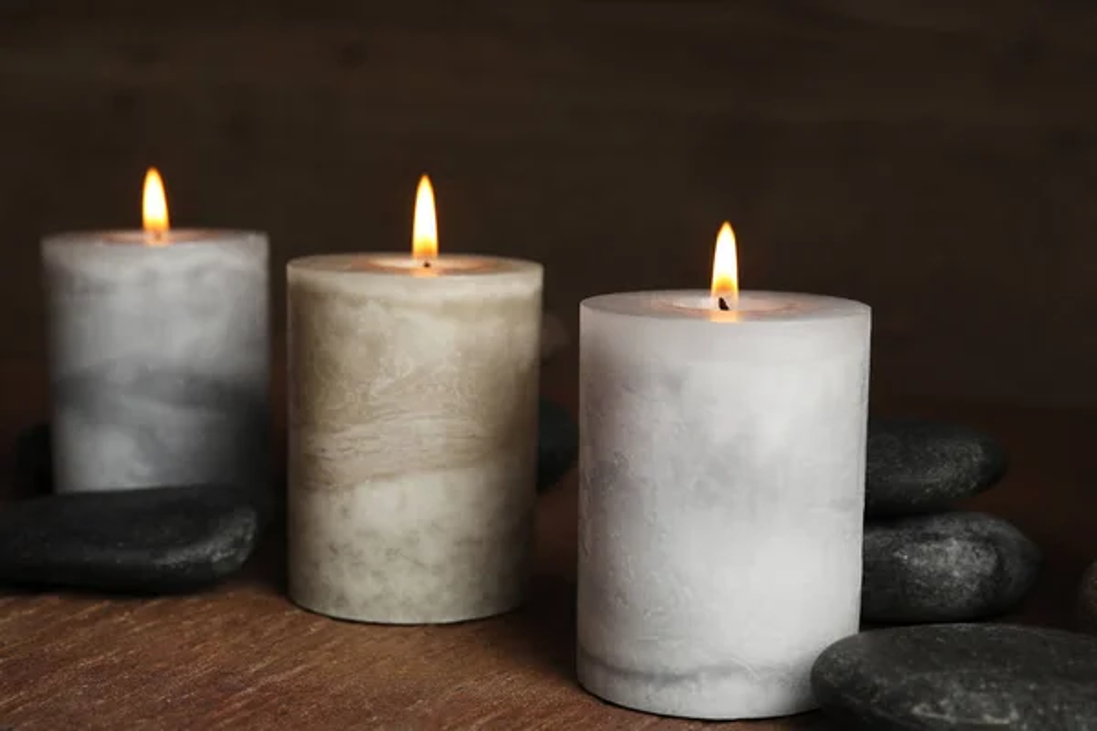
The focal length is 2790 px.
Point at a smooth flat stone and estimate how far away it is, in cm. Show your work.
Location: (944, 567)
Opposite edges: (863, 574), (1039, 560)
Apparent size = sqrt((1039 - 863)^2 + (574 - 560)^2) = 177 px
Physical size: about 4.7 cm
Depth = focal length * physical size / apparent size = 2790 * 4.7 / 177 = 74.1 cm
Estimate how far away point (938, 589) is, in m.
0.747
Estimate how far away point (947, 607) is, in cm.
75.0
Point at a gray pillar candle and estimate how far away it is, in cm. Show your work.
Location: (717, 496)
Opposite edges: (699, 715), (728, 229)
Apparent size = sqrt((728 - 699)^2 + (715 - 229)^2) = 487 px
Physical size: about 11.9 cm
Depth = focal length * physical size / apparent size = 2790 * 11.9 / 487 = 68.2 cm
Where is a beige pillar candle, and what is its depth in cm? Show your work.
Location: (412, 432)
Opposite edges: (404, 622), (423, 187)
Apparent size = sqrt((423 - 404)^2 + (622 - 187)^2) = 435 px
Physical size: about 11.8 cm
Depth = focal length * physical size / apparent size = 2790 * 11.8 / 435 = 75.7 cm
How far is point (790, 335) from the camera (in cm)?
67.7
